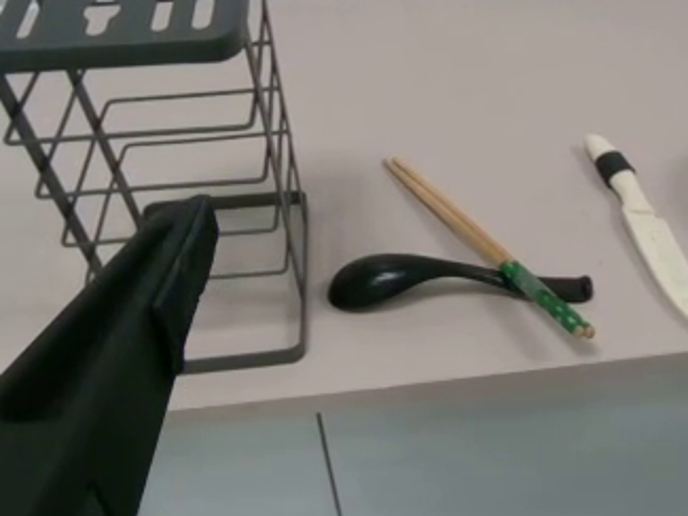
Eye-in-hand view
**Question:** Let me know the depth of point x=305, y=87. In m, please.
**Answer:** Around 0.656 meters.

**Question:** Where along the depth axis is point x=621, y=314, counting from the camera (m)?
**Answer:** That's 0.408 meters.

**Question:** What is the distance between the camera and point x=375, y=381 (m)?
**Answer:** 0.393 meters or so.

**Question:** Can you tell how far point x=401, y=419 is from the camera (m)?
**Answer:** Around 0.421 meters.

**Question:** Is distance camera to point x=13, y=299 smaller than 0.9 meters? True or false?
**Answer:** True.

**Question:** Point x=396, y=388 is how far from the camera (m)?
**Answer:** The depth is 0.389 meters.

